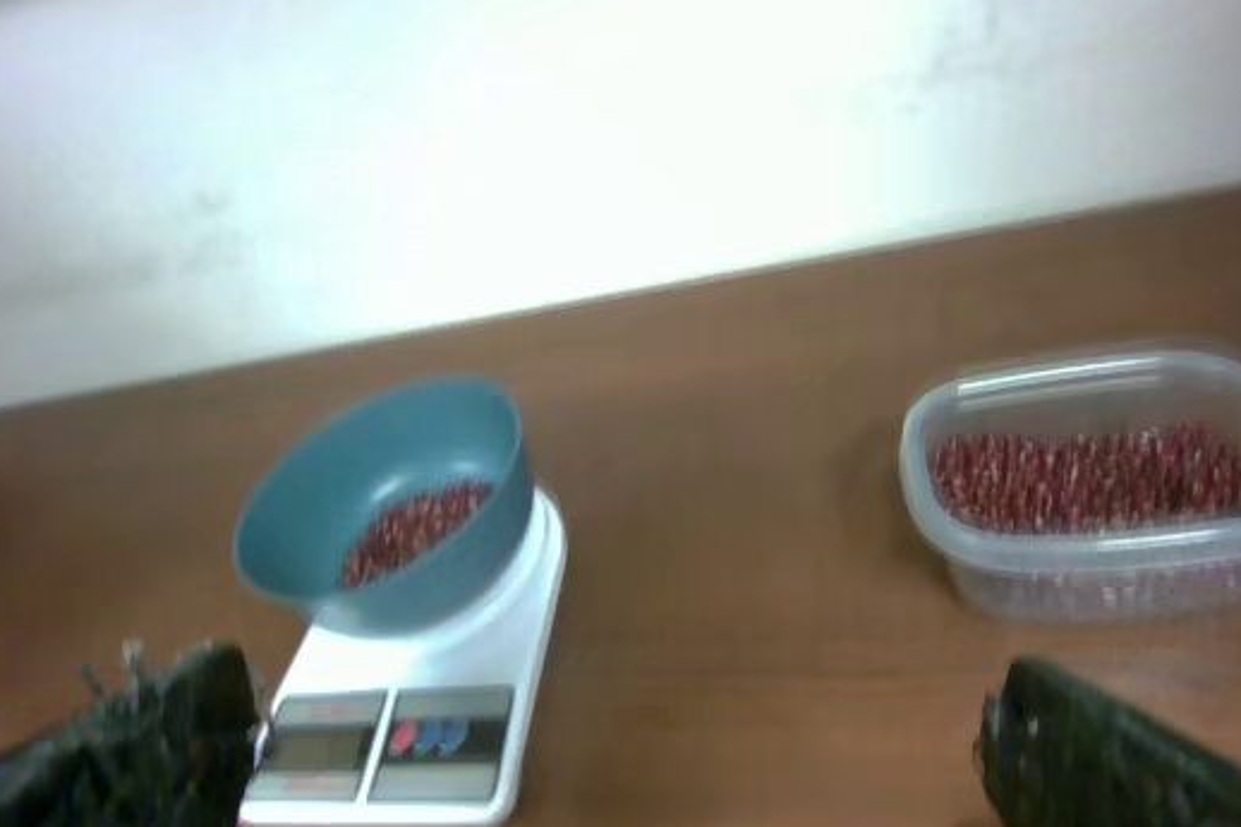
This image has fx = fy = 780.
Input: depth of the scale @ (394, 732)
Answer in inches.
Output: around 15.5 inches
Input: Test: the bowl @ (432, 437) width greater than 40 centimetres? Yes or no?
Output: no
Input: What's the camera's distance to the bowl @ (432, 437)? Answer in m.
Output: around 0.502 metres
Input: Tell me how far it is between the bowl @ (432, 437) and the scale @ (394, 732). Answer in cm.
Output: around 18.1 centimetres
